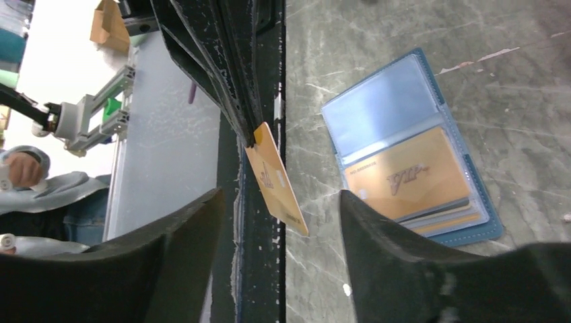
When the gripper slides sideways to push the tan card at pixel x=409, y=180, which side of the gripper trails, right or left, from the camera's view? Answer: left
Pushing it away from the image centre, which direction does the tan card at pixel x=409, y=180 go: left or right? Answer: right
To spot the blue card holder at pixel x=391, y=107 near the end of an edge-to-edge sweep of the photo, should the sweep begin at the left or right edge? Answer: left
